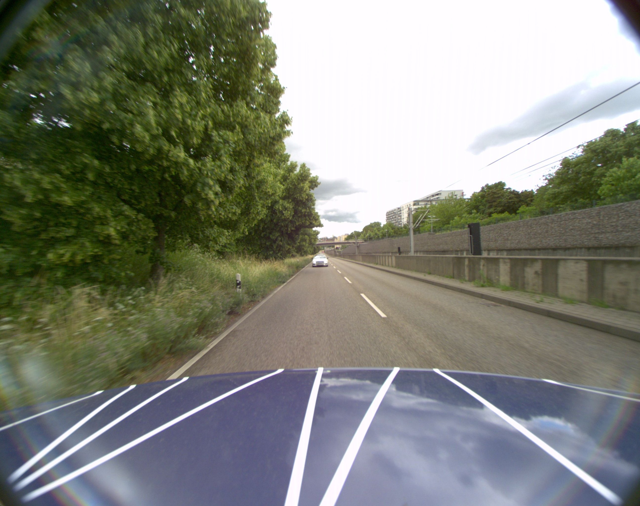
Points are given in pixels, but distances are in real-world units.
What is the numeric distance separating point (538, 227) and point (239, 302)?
2039 centimetres

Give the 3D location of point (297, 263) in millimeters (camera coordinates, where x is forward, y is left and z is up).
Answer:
(24031, 2575, -818)

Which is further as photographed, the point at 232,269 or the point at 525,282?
the point at 232,269

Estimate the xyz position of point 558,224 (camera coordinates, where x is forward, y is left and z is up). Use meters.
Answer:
(14.55, -15.34, 2.02)

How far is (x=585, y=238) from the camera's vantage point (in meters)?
13.0

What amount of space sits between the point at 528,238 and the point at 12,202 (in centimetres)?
2400

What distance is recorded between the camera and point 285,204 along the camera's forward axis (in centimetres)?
1678

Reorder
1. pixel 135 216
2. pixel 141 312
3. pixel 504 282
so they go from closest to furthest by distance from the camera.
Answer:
pixel 141 312 < pixel 135 216 < pixel 504 282

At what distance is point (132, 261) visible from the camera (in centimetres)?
530

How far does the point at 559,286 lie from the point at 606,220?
38.9 feet

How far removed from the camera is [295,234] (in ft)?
69.6

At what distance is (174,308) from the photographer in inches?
194

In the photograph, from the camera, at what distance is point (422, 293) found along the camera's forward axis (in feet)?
28.7

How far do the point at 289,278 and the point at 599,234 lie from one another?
17641mm

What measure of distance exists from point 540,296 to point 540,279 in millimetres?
456

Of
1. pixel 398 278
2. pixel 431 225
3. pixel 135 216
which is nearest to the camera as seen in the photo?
pixel 135 216

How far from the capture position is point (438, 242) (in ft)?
96.9

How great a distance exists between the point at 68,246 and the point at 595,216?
71.1 ft

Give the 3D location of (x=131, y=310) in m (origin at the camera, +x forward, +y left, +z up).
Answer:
(4.32, 3.64, -1.05)

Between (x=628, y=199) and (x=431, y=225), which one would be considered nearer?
(x=628, y=199)

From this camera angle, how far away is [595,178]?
22418mm

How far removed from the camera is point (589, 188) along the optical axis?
78.6ft

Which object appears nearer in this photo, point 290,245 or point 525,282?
point 525,282
